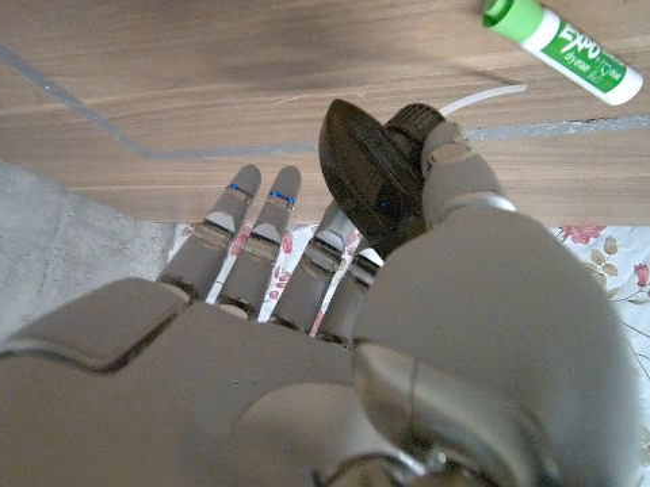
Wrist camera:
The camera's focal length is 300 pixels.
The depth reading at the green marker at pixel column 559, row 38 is 16.7 cm.
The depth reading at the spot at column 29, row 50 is 20.2 cm.
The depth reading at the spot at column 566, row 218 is 45.1 cm.
